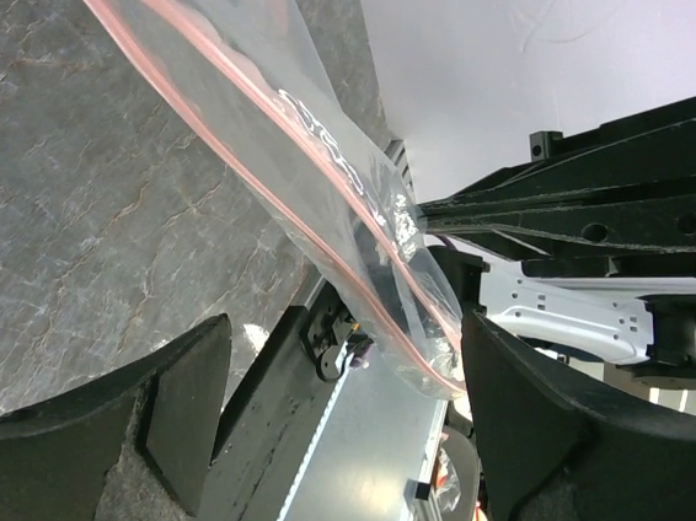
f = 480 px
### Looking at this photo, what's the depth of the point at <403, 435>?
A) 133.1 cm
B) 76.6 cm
B

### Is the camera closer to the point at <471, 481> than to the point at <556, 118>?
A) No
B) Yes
A

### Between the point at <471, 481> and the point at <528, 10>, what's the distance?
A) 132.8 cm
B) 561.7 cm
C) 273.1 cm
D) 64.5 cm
A

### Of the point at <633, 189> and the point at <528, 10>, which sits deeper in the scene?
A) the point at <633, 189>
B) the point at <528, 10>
B

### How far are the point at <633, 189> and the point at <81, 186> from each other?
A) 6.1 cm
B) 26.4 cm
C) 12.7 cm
B

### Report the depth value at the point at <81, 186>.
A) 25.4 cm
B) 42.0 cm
A

